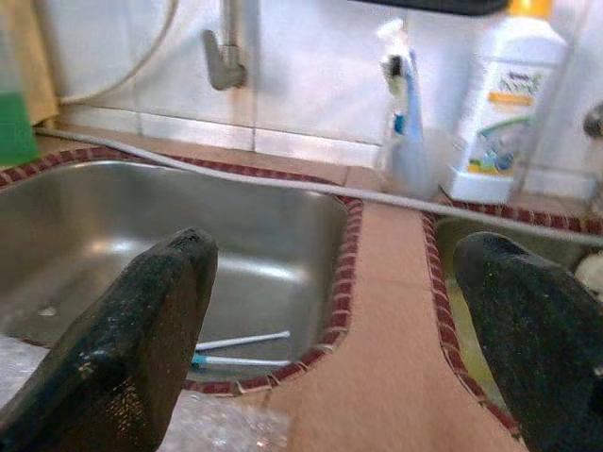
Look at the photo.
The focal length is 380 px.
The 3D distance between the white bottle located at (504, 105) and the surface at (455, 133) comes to 6.1 cm.
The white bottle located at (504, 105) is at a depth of 40.7 cm.
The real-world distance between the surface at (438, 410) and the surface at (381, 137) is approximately 39.2 cm.
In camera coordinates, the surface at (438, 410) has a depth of 21.1 cm.
